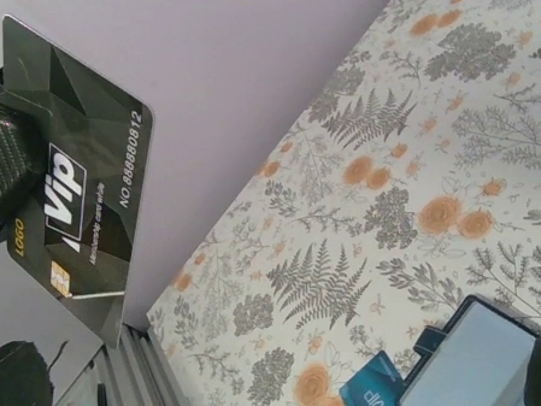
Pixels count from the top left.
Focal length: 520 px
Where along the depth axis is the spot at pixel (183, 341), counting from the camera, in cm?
66.1
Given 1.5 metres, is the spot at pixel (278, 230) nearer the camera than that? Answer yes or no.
yes
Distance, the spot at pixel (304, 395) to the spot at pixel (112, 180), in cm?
39.7
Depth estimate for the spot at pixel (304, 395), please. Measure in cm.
47.3
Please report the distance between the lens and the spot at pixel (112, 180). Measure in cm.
12.6
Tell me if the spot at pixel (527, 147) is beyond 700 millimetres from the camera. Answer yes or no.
no
